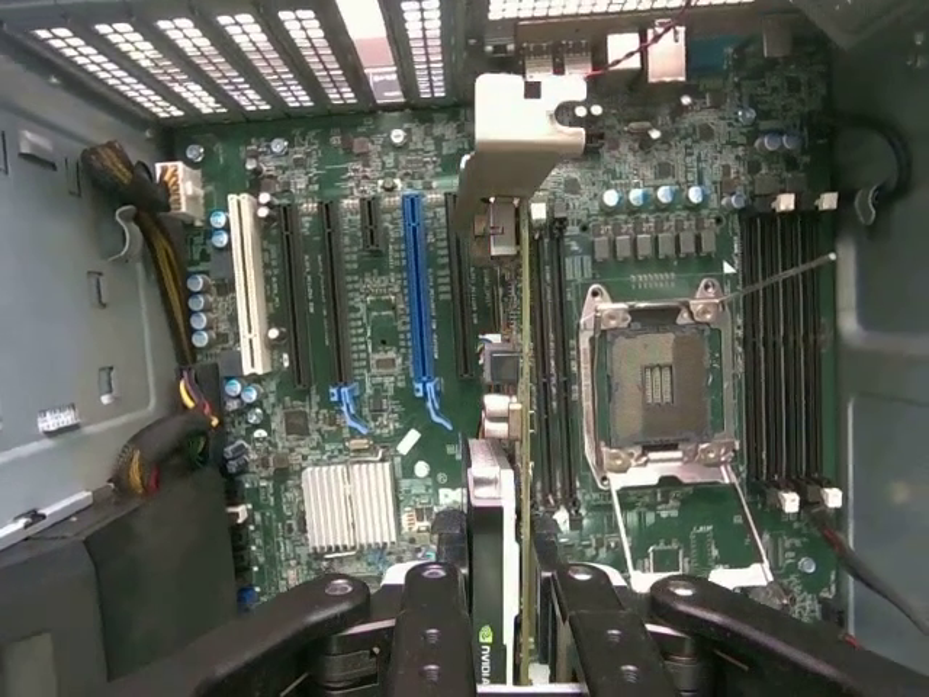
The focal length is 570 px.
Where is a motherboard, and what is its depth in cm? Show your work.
Position in the image: (369, 337)
Endpoints: (197, 342), (832, 327)
Size in pixels = √((832 - 197)² + (342 - 327)²) = 635 px
Actual size ≈ 31.5 cm
Depth = focal length × actual size / size in pixels = 570 × 31.5 / 635 = 28.3 cm
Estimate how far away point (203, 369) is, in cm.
27.2
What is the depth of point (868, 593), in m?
0.275
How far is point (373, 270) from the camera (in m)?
0.283
